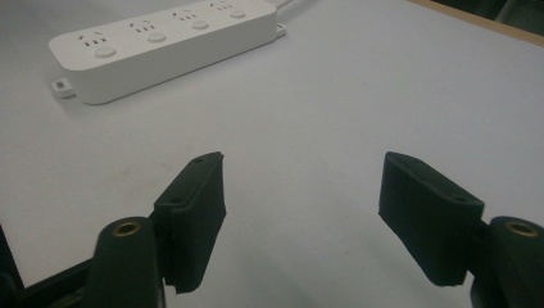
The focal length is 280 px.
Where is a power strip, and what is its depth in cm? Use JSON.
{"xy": [118, 57], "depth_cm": 21.2}
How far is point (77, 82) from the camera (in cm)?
20.6
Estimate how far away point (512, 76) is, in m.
0.278
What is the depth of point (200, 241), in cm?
7.4
